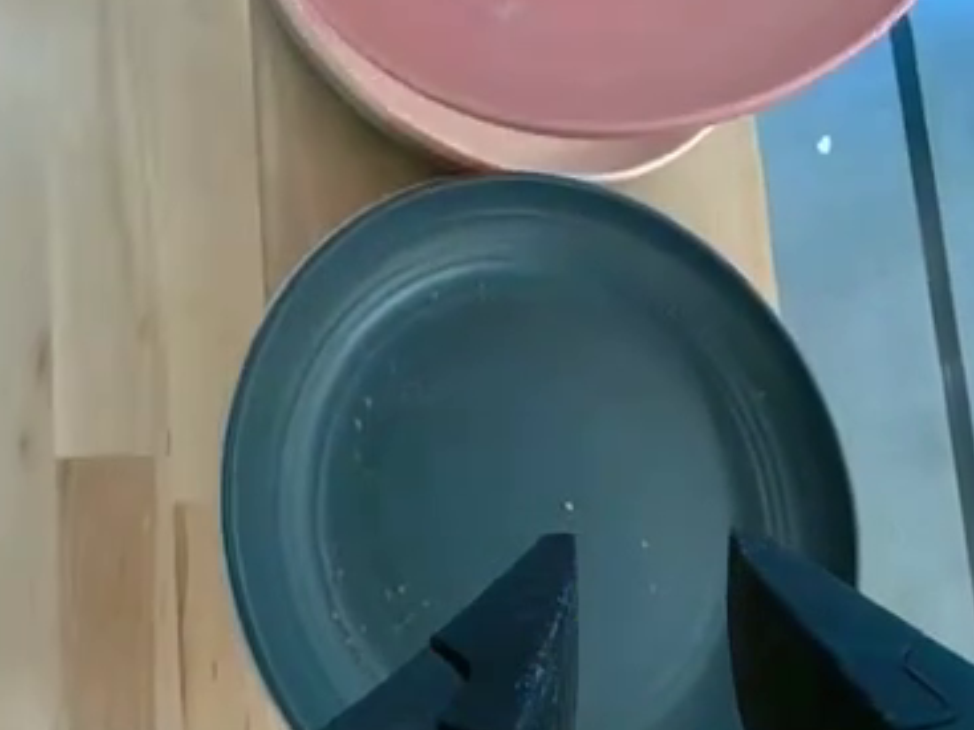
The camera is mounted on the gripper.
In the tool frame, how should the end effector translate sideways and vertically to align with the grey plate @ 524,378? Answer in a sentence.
The gripper should go 2.6 cm to the left and 2.3 cm down.
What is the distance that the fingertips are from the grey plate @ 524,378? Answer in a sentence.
That's about 15.3 cm.
